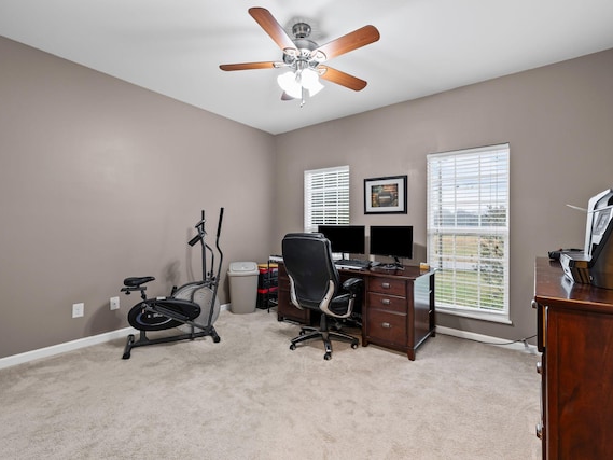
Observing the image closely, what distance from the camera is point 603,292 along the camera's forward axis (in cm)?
98

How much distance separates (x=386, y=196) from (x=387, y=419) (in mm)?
2551

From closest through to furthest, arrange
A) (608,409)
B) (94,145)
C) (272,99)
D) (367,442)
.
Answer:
(608,409) → (367,442) → (94,145) → (272,99)

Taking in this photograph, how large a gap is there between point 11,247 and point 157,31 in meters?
2.16

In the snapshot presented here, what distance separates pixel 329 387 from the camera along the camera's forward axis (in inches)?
93.9

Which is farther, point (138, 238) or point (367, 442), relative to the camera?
point (138, 238)

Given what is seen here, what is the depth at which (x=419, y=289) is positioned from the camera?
120 inches

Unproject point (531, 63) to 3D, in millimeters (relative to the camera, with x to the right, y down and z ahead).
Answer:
(2035, -1510, 2897)

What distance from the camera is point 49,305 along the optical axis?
9.39 feet

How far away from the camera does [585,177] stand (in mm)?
2779

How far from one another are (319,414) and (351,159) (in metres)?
3.10

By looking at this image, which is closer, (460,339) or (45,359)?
(45,359)

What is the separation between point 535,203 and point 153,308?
376 cm

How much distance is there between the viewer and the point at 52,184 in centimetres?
287

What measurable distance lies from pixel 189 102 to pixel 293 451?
12.4 feet

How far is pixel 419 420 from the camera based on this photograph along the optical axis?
6.55 feet

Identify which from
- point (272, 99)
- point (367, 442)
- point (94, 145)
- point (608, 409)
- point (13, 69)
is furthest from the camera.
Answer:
point (272, 99)

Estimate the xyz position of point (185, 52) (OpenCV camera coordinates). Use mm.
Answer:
(-1059, -1559, 2782)

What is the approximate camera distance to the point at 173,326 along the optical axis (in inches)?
125

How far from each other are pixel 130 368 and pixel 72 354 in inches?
28.1

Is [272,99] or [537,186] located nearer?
[537,186]

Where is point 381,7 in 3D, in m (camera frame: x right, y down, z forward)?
(0.52, -1.53, 2.19)

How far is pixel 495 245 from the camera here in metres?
3.22
